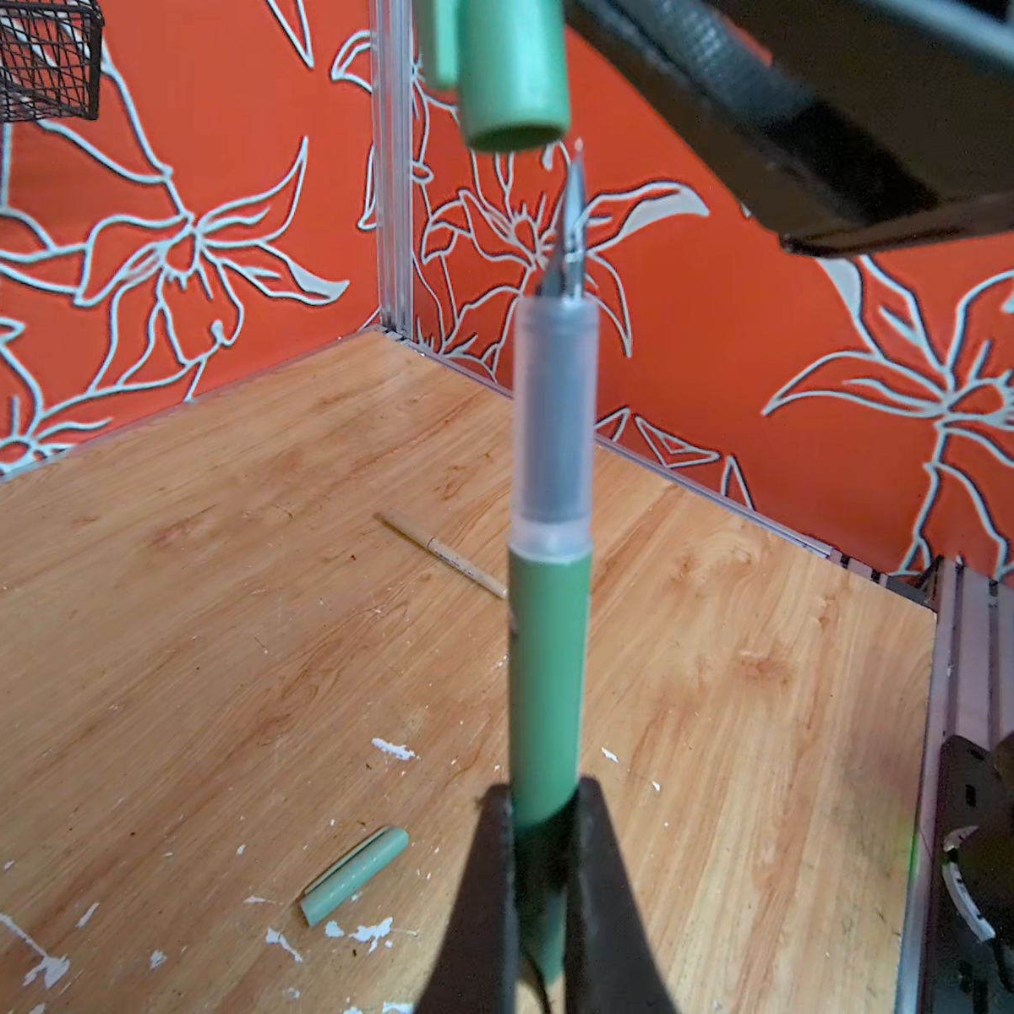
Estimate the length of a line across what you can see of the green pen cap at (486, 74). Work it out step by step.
Physical size: about 1.5 cm
Edges: (426, 78), (567, 70)
Size in pixels = sqrt((567 - 426)^2 + (78 - 70)^2) = 141 px
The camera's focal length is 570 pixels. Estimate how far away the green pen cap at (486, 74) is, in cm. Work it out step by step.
Depth = focal length * physical size / size in pixels = 570 * 1.5 / 141 = 6.1 cm
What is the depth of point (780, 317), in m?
0.56
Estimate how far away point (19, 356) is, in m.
0.49
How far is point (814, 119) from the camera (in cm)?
8.1
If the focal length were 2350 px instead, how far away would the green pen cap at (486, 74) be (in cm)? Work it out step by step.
Depth = focal length * physical size / size in pixels = 2350 * 1.5 / 141 = 25.0 cm
